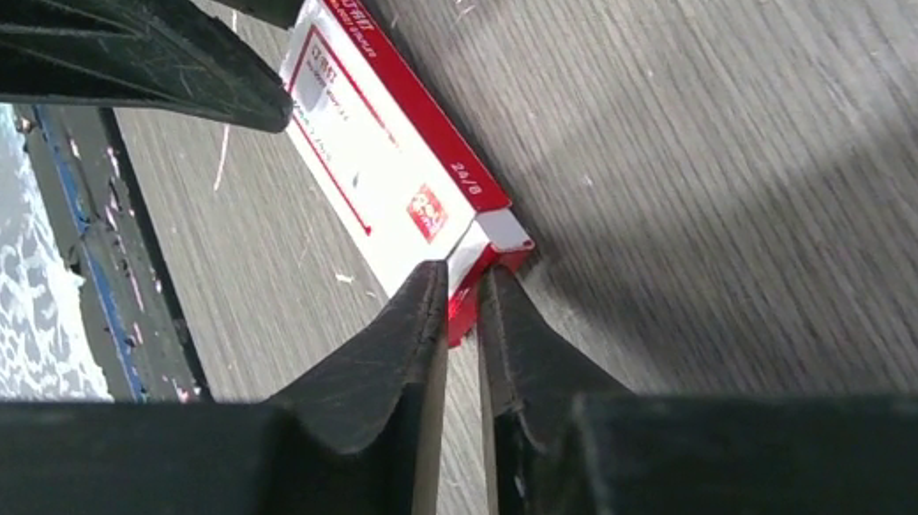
Quick one: fingertip distance to the red-and-white box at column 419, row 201? Reply in plain English.
Distance from the fingertips to the red-and-white box: 18 millimeters.

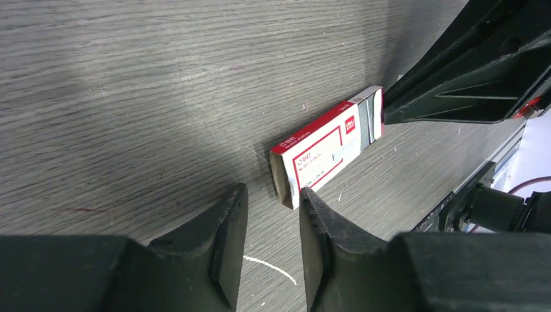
Quick one: fingertip distance to the red-and-white box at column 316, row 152? Reply in plain English.
Distance from the fingertips to the red-and-white box: 36 millimeters.

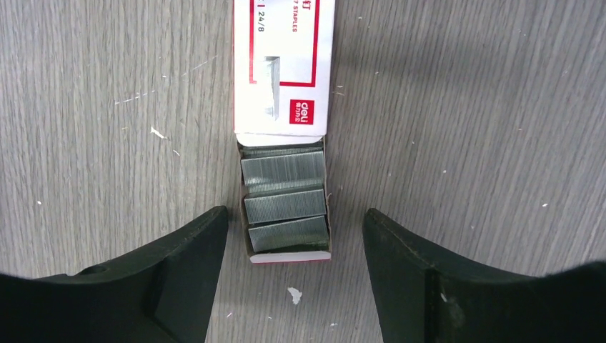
Quick one: fingertip distance to the red-and-white box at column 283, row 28? Reply in plain English.
Distance from the fingertips to the red-and-white box: 81 millimeters.

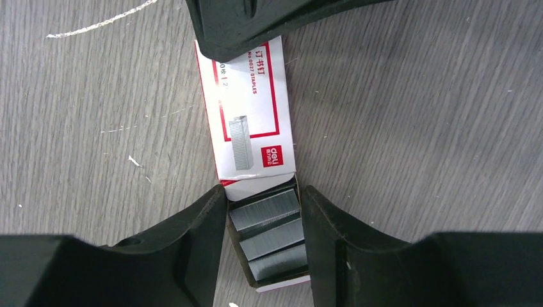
Quick one: fingertip distance to the red-and-white box at column 244, row 83? Reply in plain English.
Distance from the fingertips to the red-and-white box at column 244, row 83: 57 millimeters.

